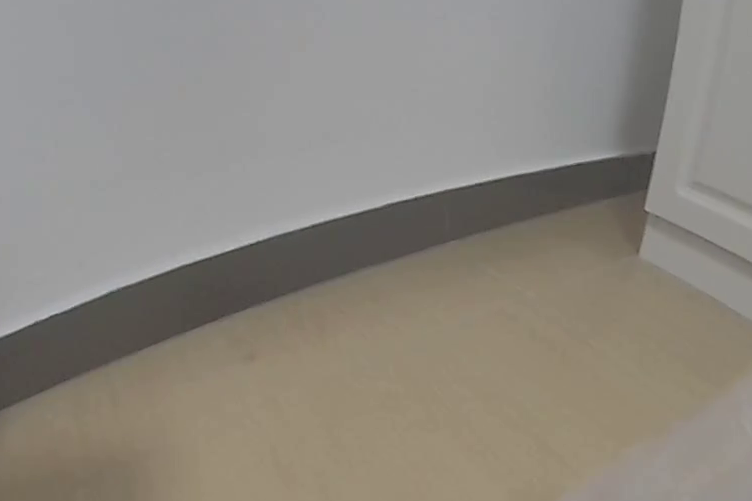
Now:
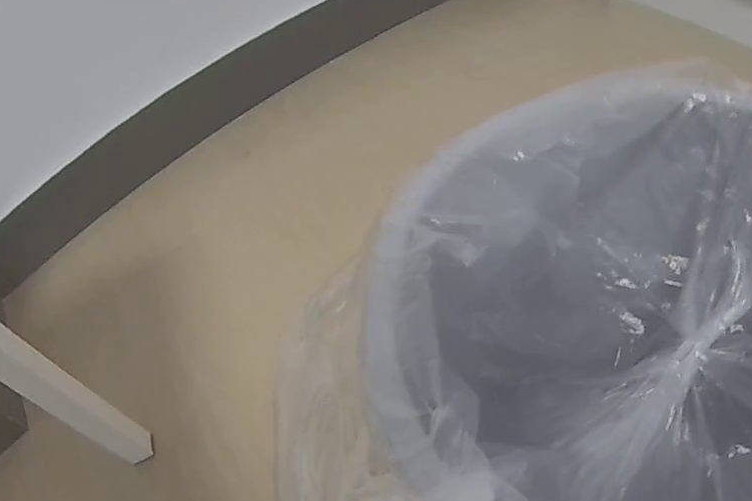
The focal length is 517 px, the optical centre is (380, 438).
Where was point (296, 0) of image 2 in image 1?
[338, 203]
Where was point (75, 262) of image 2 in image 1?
[38, 422]
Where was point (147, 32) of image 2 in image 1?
[180, 197]
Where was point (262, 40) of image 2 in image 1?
[294, 236]
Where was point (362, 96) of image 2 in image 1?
[384, 321]
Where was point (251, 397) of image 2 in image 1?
out of view
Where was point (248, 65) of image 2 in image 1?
[273, 258]
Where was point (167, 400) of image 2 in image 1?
out of view
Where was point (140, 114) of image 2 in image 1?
[149, 281]
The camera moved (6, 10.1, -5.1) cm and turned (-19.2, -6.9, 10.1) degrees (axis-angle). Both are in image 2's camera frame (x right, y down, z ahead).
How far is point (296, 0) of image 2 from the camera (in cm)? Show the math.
Same point in image 1: (338, 203)
Lens distortion: too large to triangulate
Depth: about 60.0 cm
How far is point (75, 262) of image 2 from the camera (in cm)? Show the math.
Same point in image 1: (38, 422)
Lens distortion: too large to triangulate
Depth: about 63.5 cm
